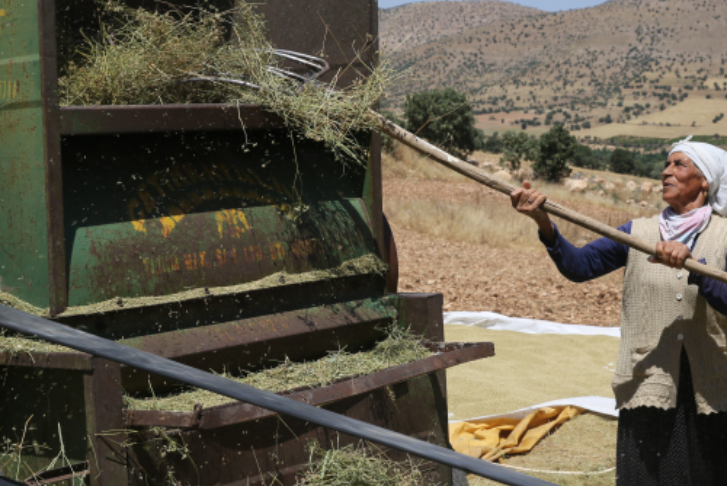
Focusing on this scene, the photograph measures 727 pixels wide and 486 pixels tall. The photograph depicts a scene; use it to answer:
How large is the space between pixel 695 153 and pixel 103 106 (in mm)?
2142

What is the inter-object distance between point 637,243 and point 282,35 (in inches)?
76.7

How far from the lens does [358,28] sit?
3.69m

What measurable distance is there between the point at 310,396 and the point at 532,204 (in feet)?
3.61

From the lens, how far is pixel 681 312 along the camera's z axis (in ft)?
10.5

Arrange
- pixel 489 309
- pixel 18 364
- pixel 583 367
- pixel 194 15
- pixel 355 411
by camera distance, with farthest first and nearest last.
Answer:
pixel 489 309 > pixel 583 367 > pixel 194 15 > pixel 355 411 > pixel 18 364

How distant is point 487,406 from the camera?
5933mm

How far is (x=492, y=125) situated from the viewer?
254ft

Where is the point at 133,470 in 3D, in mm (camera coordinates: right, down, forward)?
(-661, 655, 2637)

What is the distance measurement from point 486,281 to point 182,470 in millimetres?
8405

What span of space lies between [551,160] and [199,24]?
78.9 feet

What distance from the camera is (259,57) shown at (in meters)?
3.65

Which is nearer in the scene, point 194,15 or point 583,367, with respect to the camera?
point 194,15

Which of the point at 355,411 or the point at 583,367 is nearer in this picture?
the point at 355,411

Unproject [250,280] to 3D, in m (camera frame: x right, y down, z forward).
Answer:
(-0.42, 0.14, 3.35)

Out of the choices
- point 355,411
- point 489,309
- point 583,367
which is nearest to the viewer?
point 355,411

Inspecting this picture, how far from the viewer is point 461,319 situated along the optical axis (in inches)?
333

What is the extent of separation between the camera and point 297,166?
3.41m

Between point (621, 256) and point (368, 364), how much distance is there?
1098 millimetres

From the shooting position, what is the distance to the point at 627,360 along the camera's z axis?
3297 mm

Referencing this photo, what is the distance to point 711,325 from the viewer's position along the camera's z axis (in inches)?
126

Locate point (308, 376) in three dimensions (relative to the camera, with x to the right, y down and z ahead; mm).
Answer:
(-196, 484, 3265)

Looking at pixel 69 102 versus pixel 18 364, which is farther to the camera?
pixel 69 102
